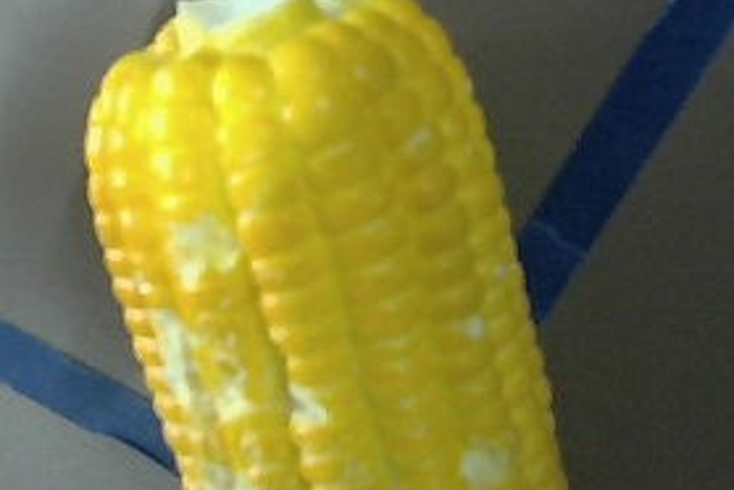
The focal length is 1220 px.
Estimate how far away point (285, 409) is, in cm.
13.6
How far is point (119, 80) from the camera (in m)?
0.144
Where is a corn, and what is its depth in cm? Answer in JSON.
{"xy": [303, 230], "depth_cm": 13.0}
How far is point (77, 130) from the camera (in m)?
0.183
